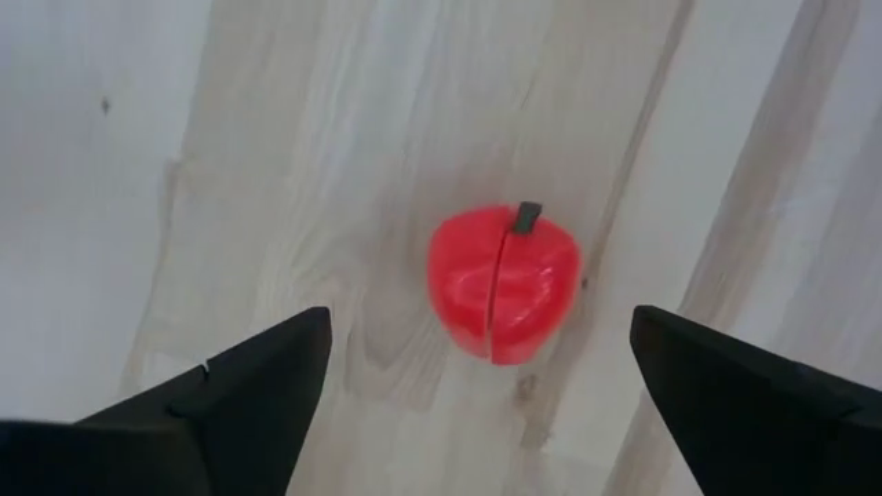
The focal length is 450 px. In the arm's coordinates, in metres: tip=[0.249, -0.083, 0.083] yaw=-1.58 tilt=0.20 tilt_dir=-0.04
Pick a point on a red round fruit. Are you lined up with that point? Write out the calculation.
Red round fruit: pixel (499, 281)
Where the gripper would land: (474, 291)
Offset right in the image: about 0.008 m
Offset up in the image: about 0.003 m
Image right, in the arm's axes = (cos(yaw), sin(yaw)) = (cos(-1.58), sin(-1.58)) = (-0.009, -1.000)
Image up, in the arm's axes = (-sin(yaw), cos(yaw)) = (1.000, -0.009)
Move = offset right * image right + offset up * image up = 0.008 * (-0.009, -1.000) + 0.003 * (1.000, -0.009) = (0.003, -0.008) m
Goal = tip + move = (0.249, -0.083) + (0.003, -0.008) = (0.252, -0.091) m
Distance to move = sqrt(0.003^2 + (-0.008)^2) = 0.009 m
Lined up (within 0.02 m)? 0.009 < 0.02, so yes
